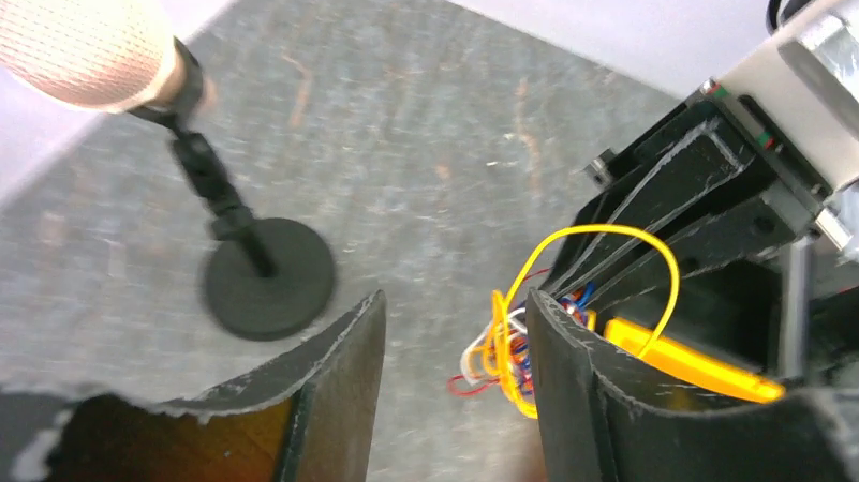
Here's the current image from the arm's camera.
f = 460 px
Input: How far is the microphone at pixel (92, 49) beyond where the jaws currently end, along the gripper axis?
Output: 5.8 centimetres
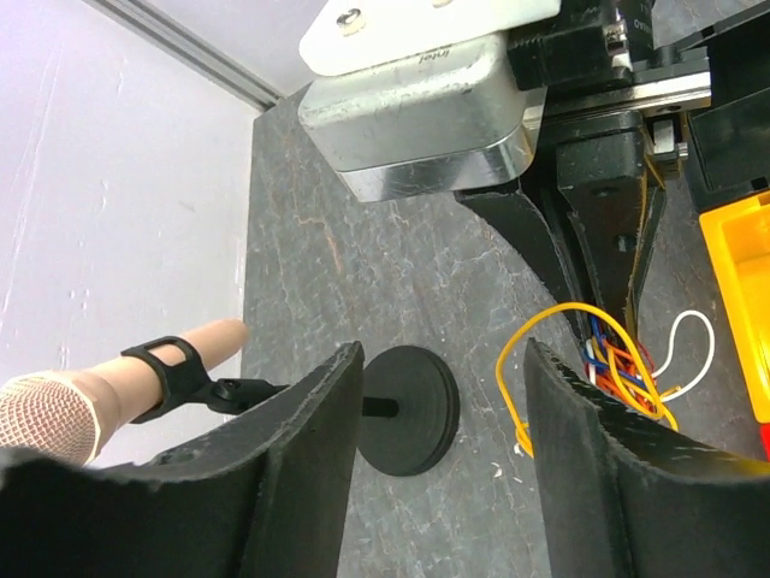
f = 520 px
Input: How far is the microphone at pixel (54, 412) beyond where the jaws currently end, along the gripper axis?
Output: 2.0 centimetres
